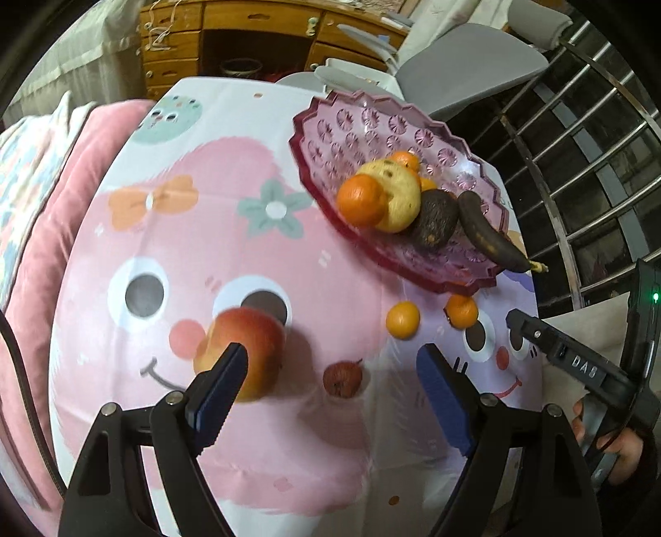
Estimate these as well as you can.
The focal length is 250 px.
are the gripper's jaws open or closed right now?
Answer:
open
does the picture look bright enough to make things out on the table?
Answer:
yes, the table is well lit and the things on it are easy to make out.
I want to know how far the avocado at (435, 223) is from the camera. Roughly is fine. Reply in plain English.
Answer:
From where the picture was taken, the avocado at (435, 223) is about 234 mm away.
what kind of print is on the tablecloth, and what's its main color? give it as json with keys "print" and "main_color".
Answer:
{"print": "cartoon faces", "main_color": "pink"}
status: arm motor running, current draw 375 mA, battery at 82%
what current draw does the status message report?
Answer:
375 mA
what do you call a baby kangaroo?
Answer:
a joey
